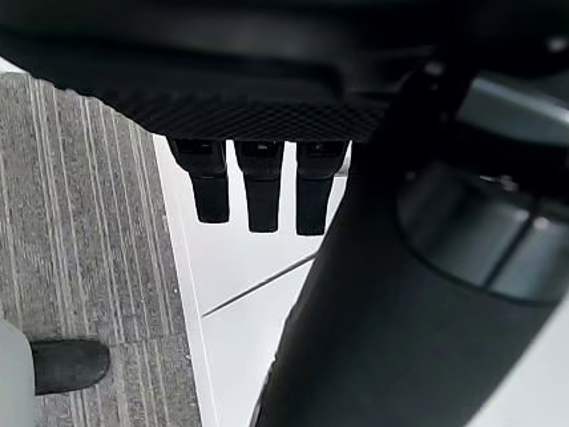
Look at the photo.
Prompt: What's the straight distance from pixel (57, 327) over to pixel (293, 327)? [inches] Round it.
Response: It comes to 24 inches.

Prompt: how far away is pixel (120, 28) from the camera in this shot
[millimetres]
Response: 51 millimetres from the camera.

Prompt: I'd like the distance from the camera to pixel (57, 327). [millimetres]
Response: The depth is 547 millimetres.

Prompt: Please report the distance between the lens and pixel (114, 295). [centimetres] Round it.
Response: Estimated at 59 centimetres.

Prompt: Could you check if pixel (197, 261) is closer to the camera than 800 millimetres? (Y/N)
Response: Y

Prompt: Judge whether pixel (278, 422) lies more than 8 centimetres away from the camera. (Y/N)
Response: N

